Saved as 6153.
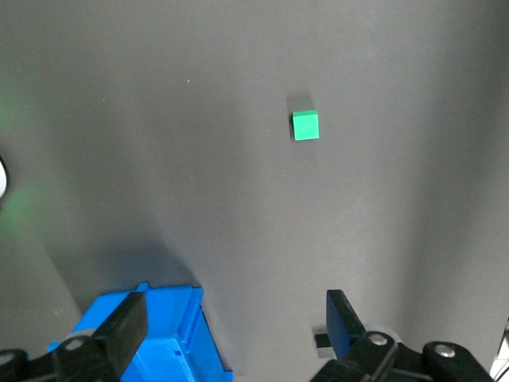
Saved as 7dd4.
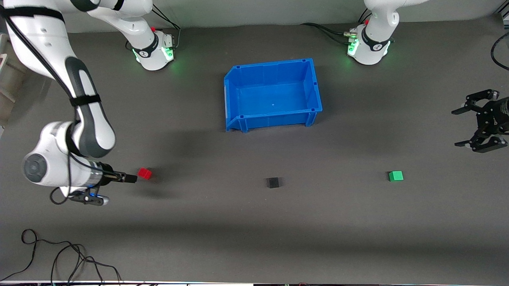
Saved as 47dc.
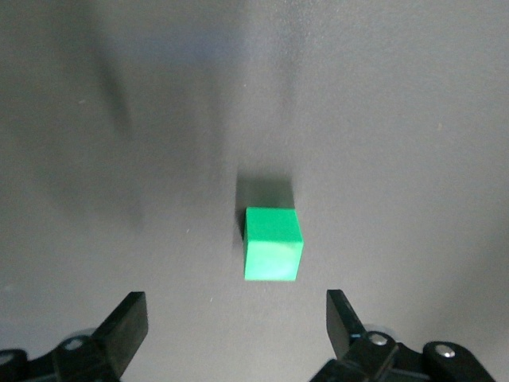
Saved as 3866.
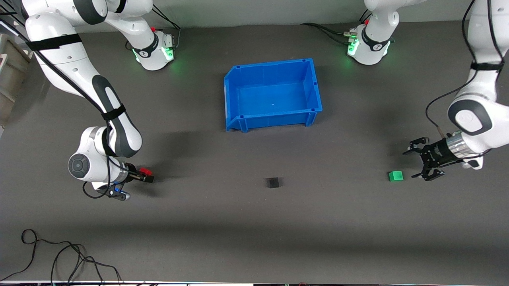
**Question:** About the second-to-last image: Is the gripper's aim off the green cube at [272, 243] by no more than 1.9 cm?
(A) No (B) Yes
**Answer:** A

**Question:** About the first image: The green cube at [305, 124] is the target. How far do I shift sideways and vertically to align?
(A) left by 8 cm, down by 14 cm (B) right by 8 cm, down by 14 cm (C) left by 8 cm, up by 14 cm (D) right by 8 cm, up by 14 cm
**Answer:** D

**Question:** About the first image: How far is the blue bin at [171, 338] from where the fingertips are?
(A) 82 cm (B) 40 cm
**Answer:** B

